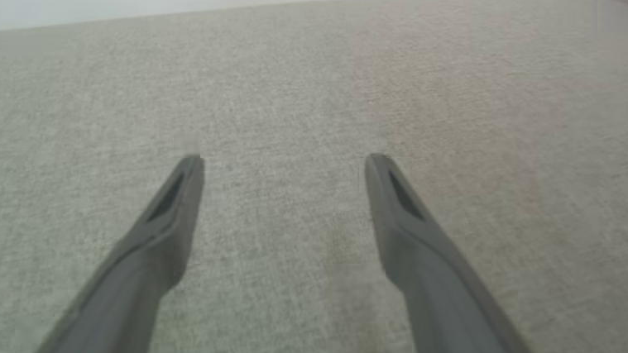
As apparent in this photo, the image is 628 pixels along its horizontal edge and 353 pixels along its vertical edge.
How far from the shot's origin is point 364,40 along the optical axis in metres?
0.254

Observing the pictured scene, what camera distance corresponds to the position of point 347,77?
0.216 m

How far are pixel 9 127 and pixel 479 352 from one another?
20.1cm

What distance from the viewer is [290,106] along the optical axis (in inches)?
7.56

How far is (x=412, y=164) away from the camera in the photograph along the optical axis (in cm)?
16.8

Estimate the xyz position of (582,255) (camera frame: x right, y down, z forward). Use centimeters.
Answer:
(9.3, 2.7, 14.4)

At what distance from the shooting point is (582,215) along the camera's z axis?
0.157 m

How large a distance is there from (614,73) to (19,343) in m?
0.310

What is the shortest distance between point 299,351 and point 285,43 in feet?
0.620

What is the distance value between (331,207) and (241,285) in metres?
0.044

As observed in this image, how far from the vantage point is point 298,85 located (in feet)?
0.678

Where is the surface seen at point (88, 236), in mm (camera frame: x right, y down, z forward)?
(-76, 21, 130)

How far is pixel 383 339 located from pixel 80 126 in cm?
15.3

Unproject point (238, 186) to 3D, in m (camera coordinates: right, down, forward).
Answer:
(-0.029, 0.004, 0.153)

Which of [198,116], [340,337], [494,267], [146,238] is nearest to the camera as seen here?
[146,238]

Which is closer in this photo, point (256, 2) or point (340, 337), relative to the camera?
point (340, 337)

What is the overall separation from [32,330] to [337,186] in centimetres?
10.9

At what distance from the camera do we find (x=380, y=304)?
0.125 meters

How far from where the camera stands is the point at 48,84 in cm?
19.9

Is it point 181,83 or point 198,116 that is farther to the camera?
point 181,83

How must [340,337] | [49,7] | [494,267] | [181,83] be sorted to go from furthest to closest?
[49,7] > [181,83] > [494,267] > [340,337]

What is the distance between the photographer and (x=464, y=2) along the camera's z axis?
333mm

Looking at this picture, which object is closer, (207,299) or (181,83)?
(207,299)
